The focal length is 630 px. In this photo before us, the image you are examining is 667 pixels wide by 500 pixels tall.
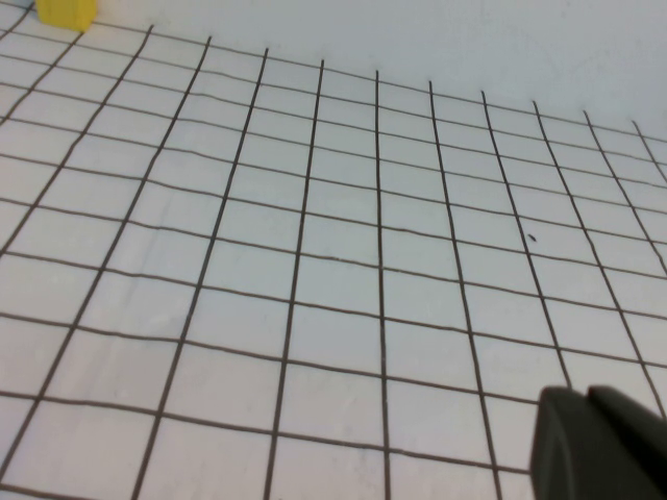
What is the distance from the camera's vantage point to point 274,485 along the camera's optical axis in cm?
28.8

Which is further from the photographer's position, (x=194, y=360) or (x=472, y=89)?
(x=472, y=89)

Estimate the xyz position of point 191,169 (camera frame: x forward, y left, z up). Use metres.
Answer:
(0.429, 0.091, 0.060)

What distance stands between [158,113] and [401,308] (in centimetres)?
23.8

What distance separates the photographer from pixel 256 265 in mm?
377

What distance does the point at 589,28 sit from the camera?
56.6 cm

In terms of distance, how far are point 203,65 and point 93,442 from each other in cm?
35.6

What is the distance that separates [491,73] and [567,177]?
13.1 centimetres

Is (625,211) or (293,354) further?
(625,211)

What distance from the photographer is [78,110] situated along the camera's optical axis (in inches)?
17.64

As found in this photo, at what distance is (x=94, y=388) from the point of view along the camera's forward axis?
0.990 ft

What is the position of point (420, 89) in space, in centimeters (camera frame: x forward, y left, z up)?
(59.7, -9.0, 15.9)

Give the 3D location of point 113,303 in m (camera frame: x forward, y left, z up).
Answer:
(0.337, 0.113, -0.025)

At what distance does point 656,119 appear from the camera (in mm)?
639

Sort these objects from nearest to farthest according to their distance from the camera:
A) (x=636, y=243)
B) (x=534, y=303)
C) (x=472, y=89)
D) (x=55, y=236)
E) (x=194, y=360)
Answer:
(x=194, y=360) < (x=55, y=236) < (x=534, y=303) < (x=636, y=243) < (x=472, y=89)

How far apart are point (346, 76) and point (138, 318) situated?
0.335 metres

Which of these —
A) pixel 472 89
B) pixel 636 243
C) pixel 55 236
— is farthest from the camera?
pixel 472 89

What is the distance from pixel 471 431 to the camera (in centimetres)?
32.9

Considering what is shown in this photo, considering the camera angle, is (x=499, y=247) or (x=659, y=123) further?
(x=659, y=123)

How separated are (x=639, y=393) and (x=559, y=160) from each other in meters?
0.243

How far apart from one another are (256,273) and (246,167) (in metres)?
0.104

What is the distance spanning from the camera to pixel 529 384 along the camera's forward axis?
1.180 feet

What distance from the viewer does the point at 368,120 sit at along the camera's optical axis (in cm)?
53.2
